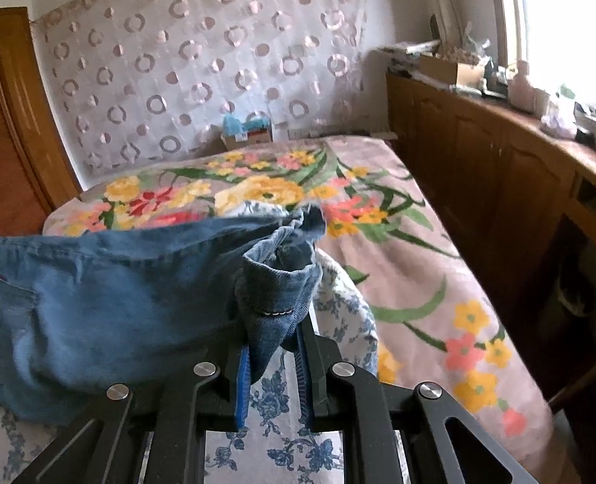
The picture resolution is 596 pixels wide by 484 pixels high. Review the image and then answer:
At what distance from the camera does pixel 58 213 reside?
939 millimetres

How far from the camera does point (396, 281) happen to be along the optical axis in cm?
59.9

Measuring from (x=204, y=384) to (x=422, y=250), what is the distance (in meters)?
0.675

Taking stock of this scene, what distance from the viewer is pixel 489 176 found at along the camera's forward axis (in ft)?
3.334

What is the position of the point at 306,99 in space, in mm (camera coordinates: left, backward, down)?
(-69, -1788, -940)

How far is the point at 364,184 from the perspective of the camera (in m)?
0.947

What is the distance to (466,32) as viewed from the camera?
1.120 m

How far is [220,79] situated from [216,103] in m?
0.173

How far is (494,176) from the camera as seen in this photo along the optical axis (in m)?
0.987

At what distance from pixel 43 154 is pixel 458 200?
2650 mm

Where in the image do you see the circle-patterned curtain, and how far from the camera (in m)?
[206, 54], 1.556 m

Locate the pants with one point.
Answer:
(100, 294)

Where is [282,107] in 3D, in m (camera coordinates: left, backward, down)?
(0.091, -1.817, -0.900)

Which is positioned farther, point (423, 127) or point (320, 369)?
point (423, 127)

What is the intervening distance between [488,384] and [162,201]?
1.127 metres

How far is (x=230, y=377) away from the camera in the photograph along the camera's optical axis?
0.070 m

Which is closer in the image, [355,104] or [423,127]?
[423,127]

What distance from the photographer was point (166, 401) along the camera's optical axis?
59 millimetres
